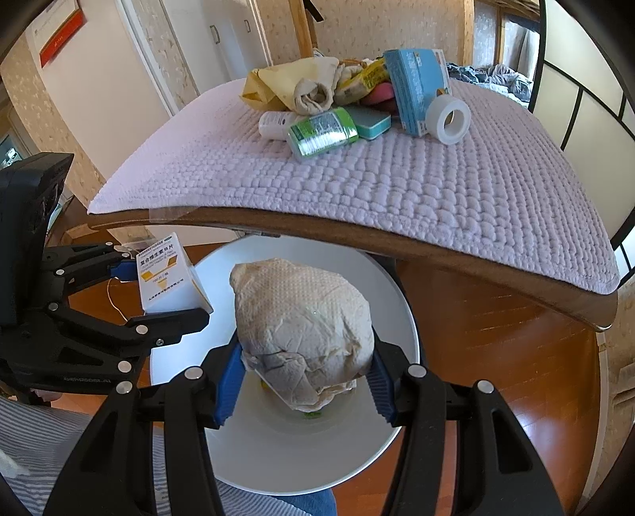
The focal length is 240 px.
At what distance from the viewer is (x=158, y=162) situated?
28.0 cm

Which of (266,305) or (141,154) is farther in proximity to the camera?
(141,154)

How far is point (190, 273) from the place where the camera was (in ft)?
0.443

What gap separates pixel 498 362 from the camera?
75.1cm

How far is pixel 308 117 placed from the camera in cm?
19.1

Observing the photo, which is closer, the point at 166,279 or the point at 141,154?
the point at 166,279

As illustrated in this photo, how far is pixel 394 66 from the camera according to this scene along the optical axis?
0.514 ft

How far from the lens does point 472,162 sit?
0.176 meters

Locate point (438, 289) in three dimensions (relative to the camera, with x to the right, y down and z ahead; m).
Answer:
(0.590, 0.092, 0.979)

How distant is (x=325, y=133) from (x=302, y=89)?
0.152ft

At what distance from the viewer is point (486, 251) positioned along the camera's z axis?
0.437ft

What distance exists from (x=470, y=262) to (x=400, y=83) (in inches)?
6.74

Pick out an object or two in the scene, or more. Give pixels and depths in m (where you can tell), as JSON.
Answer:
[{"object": "crumpled beige paper wad", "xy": [301, 322], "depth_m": 0.090}, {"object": "box", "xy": [166, 278], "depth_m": 0.130}, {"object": "bin", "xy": [277, 453]}]

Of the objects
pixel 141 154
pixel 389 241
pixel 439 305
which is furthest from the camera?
pixel 439 305

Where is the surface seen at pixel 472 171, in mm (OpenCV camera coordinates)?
(150, -88, 171)

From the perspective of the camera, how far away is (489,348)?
795mm

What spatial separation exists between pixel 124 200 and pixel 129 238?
1457mm

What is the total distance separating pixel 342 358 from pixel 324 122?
0.194 meters
